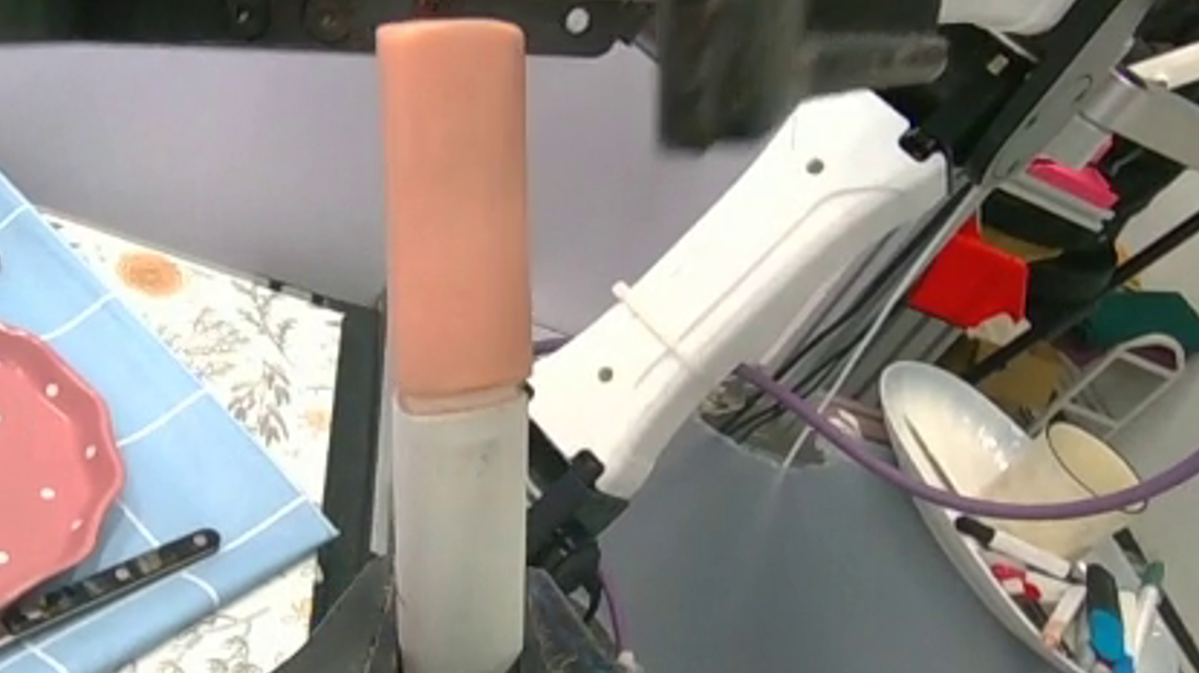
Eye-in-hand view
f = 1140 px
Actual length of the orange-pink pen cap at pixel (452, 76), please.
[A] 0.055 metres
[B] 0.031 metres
[B]

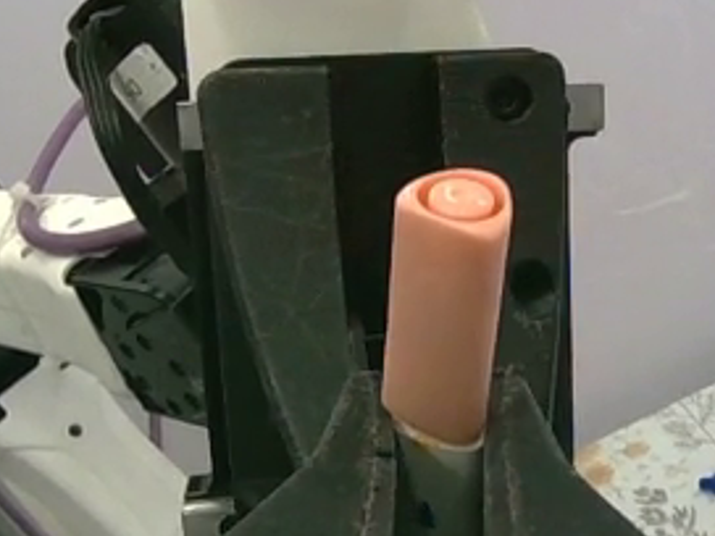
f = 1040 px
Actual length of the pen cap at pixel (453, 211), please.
0.031 metres

